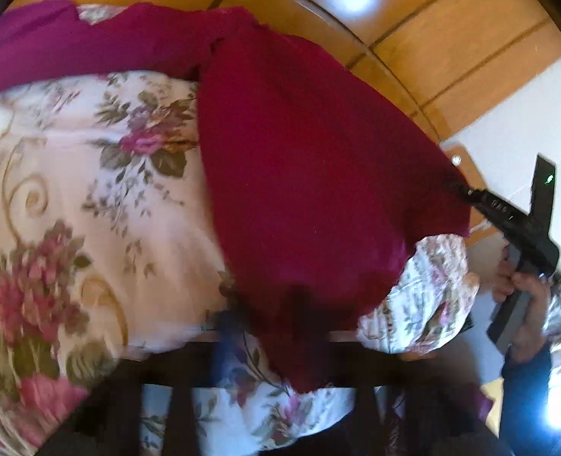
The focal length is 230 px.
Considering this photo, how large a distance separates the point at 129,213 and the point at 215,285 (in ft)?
0.235

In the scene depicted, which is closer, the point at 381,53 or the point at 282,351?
the point at 282,351

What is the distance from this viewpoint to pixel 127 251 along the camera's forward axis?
11.4 centimetres

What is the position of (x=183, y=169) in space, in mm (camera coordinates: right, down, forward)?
(-70, -43, 155)

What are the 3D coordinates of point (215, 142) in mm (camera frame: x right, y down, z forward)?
(-48, -65, 163)

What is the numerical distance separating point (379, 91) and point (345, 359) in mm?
806

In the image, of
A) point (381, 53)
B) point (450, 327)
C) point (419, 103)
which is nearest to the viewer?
point (450, 327)

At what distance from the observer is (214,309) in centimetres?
13.0

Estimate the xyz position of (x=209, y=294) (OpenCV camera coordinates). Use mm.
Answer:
(-43, 40, 132)

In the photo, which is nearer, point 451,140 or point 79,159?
point 79,159

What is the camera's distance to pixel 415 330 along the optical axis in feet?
0.819

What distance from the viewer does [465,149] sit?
845mm

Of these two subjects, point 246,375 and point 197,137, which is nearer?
point 246,375

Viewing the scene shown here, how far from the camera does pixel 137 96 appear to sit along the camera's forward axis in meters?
0.155

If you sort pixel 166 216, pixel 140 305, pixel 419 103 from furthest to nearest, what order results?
pixel 419 103 > pixel 166 216 > pixel 140 305

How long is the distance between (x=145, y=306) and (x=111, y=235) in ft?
0.154

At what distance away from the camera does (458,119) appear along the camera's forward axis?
30.75 inches

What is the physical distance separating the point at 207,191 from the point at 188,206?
0.019 metres

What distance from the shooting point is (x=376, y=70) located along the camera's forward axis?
54.4 cm

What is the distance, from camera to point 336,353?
0.244ft

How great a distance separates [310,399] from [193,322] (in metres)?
0.101

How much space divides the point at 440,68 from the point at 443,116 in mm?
305

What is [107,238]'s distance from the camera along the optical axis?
4.31 inches
